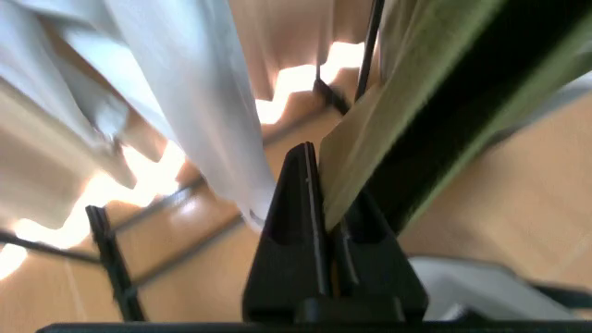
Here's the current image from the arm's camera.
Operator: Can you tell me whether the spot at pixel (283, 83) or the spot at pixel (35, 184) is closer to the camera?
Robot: spot at pixel (35, 184)
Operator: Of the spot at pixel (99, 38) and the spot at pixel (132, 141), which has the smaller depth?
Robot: spot at pixel (99, 38)
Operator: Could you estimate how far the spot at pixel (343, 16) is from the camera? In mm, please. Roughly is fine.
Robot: 800
